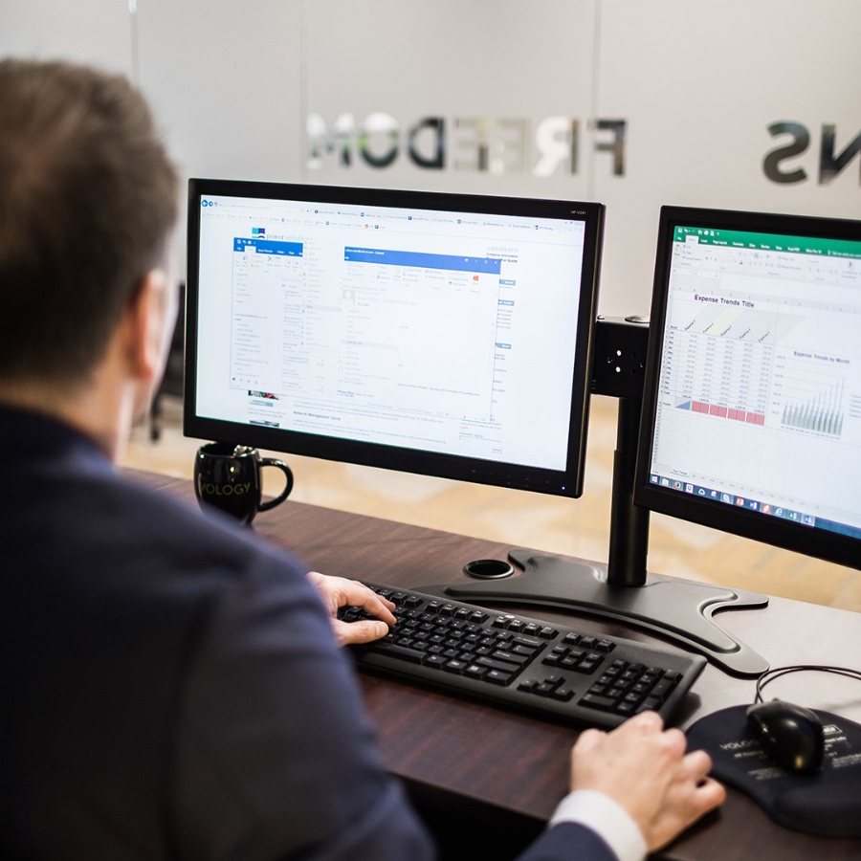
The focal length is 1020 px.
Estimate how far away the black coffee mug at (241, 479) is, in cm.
164.1
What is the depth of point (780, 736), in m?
1.00
